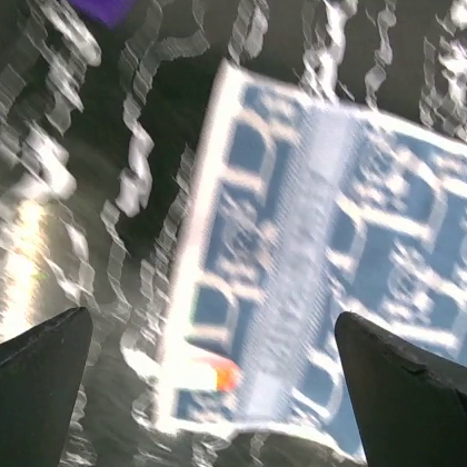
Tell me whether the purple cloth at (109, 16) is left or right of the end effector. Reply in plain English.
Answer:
Relative to the end effector, the purple cloth falls on the left.
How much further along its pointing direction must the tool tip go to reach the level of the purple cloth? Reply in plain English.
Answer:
For the fingertips to be even with the purple cloth, the arm must advance 20 centimeters.
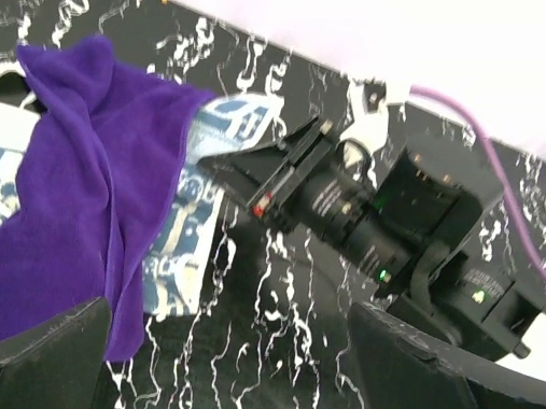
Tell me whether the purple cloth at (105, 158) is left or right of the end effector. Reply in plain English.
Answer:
Relative to the end effector, the purple cloth falls on the left.
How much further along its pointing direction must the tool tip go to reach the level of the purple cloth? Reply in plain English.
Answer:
For the fingertips to be even with the purple cloth, the arm must advance 21 centimeters.
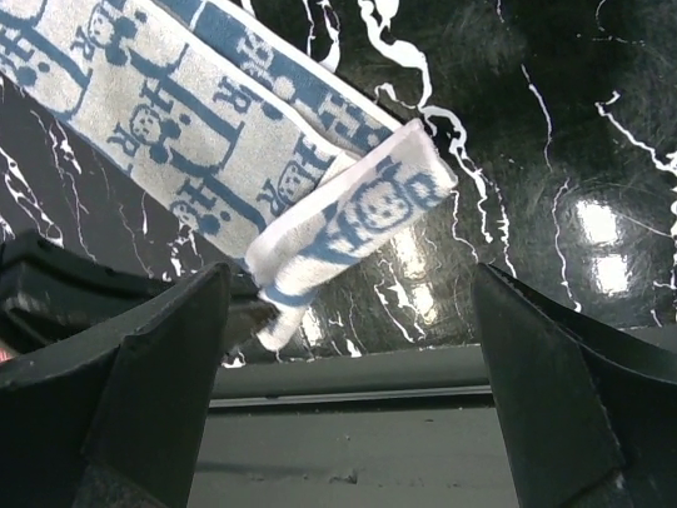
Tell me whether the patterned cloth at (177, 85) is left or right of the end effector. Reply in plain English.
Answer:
Relative to the end effector, the patterned cloth at (177, 85) falls on the left.
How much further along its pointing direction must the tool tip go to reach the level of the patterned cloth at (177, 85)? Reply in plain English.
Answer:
For the fingertips to be even with the patterned cloth at (177, 85), the arm must advance 17 centimeters.
